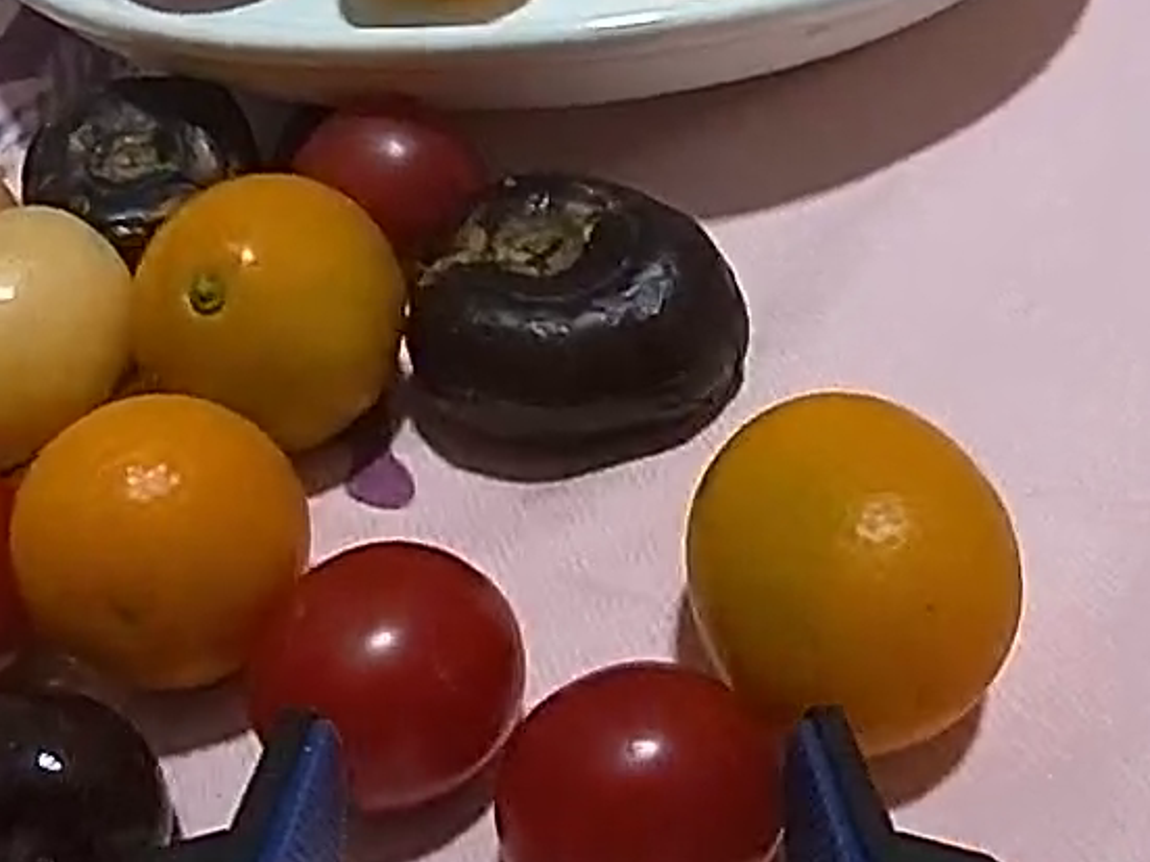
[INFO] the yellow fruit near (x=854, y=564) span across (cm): 3.7
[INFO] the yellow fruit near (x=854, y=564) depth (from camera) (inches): 4.9
